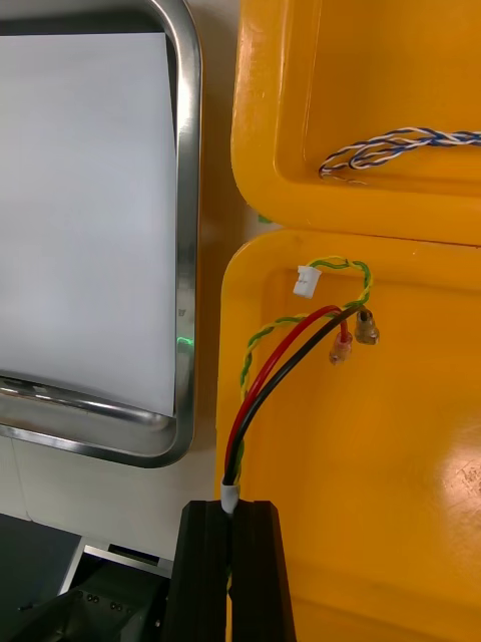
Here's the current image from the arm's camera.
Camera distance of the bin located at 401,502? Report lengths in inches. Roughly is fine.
10 inches
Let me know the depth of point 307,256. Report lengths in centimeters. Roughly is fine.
14 centimeters
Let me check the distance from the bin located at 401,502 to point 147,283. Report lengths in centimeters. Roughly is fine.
21 centimeters
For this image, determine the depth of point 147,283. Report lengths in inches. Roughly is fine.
9 inches
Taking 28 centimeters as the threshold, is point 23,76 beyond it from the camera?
No
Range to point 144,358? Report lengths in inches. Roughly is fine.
10 inches
